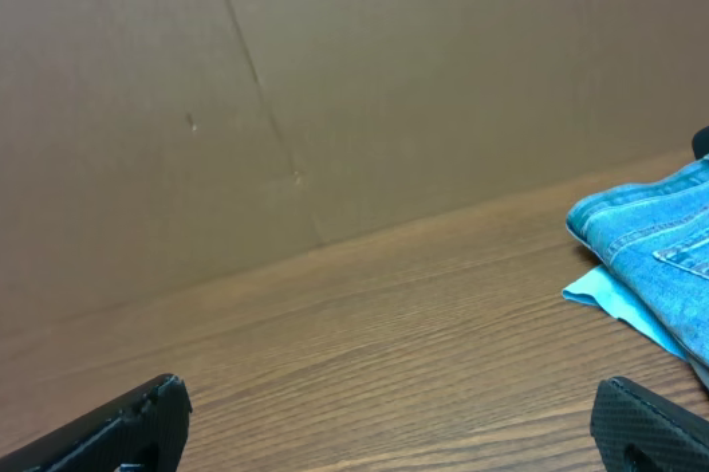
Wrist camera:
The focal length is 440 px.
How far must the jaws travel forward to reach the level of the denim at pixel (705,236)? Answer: Roughly 9.0 inches
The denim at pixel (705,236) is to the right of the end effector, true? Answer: Yes
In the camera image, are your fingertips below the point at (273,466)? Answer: No
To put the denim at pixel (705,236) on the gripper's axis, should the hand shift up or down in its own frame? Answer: Down
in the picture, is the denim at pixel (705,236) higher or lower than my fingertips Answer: Higher
